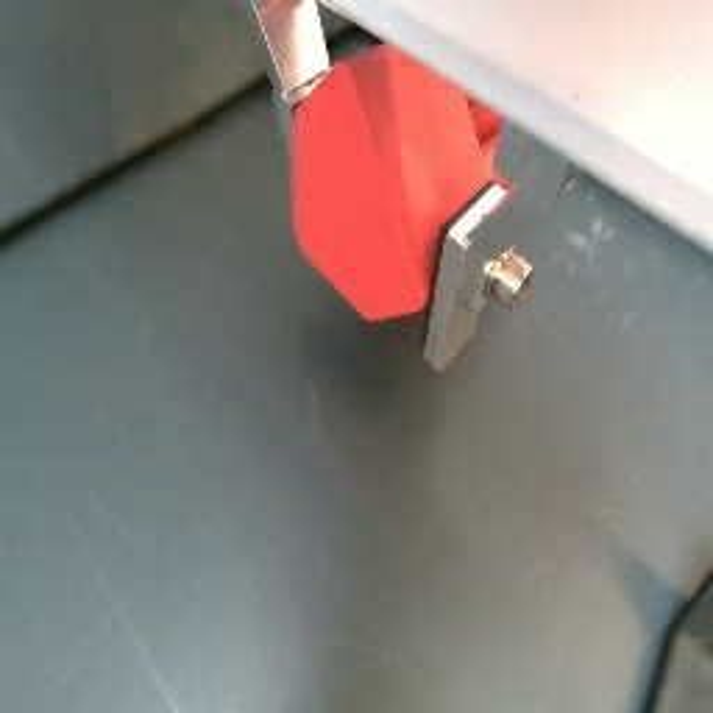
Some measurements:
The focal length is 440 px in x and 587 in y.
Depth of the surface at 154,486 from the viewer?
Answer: approx. 13.8 cm
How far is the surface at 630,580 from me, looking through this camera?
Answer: approx. 13.1 cm
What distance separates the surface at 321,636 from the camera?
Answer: approx. 12.0 cm
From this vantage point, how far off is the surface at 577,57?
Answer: approx. 6.6 cm
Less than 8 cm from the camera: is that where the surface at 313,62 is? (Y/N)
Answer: N
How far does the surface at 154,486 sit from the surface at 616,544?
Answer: approx. 14.7 cm
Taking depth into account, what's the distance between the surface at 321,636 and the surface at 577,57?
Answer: approx. 11.5 cm
